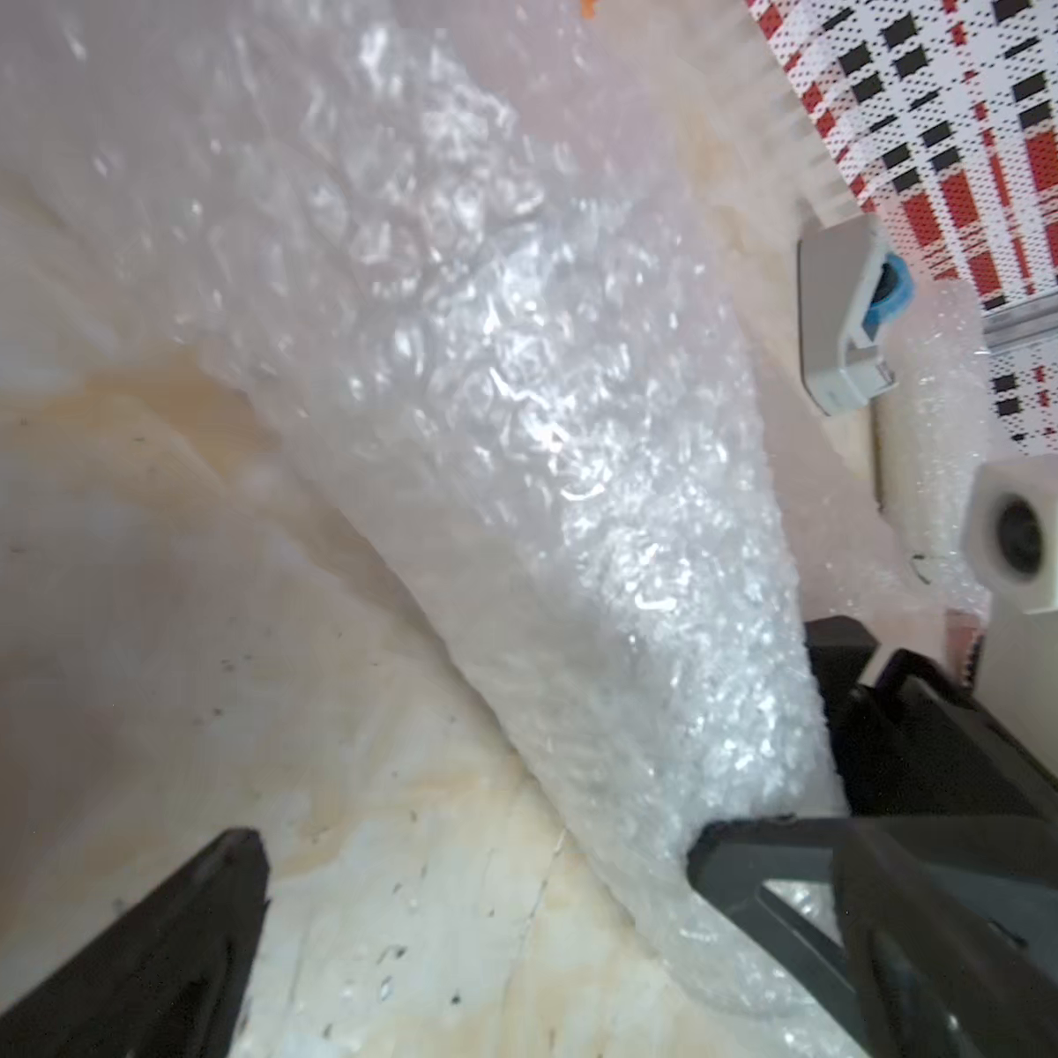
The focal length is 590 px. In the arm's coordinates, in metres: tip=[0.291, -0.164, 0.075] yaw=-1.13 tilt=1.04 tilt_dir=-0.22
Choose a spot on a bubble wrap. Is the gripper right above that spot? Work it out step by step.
Bubble wrap: at (433, 270)
Going straight down, the gripper lands at: (348, 813)
Error right in the image ≈ -0.032 m (as if seen from straight overhead; perspective puts the point's pixel right of the landing spot)
Error up in the image ≈ 0.082 m
Image right, in the arm's axes = (cos(yaw), sin(yaw)) = (cos(-1.13), sin(-1.13)) = (0.427, -0.904)
Image up, in the arm's axes = (-sin(yaw), cos(yaw)) = (0.904, 0.427)
Move = error right × image right + error up × image up = -0.032 × (0.427, -0.904) + 0.082 × (0.904, 0.427) = (0.060, 0.064) m
Target = tip + move = (0.291, -0.164) + (0.060, 0.064) = (0.351, -0.100) m
Length of the move = √(0.060² + 0.064²) = 0.088 m
Lined up (within 0.02 m)? 0.088 ≥ 0.02, so no
